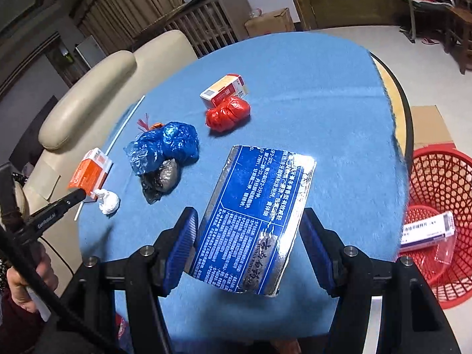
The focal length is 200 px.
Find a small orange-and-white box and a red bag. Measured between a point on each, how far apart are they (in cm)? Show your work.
Small orange-and-white box: pixel (90, 174), depth ≈ 41.2 cm
Red bag: pixel (221, 117), depth ≈ 33.1 cm
Offset in the image plane ≈ 37.7 cm
Depth offset = 41.2 − 33.1 = 8.1 cm
Distance = √(offset in the image plane² + depth offset²) = √(37.7² + 8.1²) = 38.6 cm
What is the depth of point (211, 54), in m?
0.738
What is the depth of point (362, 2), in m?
1.572
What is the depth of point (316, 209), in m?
0.208
